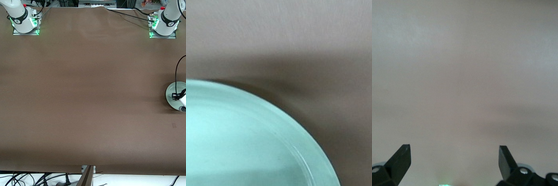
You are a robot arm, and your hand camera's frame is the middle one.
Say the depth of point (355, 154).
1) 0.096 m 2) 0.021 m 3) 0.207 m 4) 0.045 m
3
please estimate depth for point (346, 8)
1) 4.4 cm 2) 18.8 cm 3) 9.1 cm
2
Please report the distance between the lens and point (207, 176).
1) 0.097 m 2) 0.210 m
2
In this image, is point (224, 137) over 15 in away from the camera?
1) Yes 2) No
2
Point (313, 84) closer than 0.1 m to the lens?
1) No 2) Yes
1
